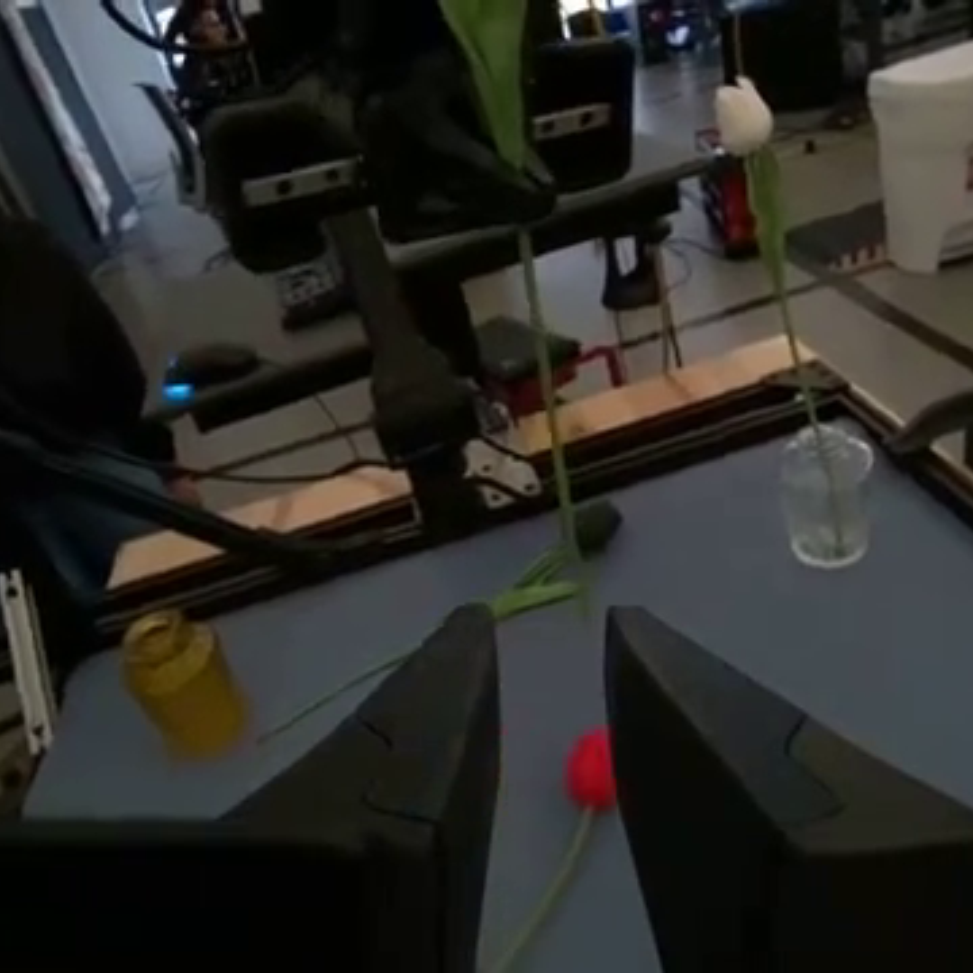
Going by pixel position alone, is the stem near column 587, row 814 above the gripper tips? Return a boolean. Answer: false
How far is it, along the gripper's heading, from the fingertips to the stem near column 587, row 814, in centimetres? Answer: 32.1
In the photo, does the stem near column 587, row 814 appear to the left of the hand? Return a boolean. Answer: false
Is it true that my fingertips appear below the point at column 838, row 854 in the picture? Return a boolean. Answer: false
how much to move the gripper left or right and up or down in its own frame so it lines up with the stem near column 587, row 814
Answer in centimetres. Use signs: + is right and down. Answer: 5.7, 30.3
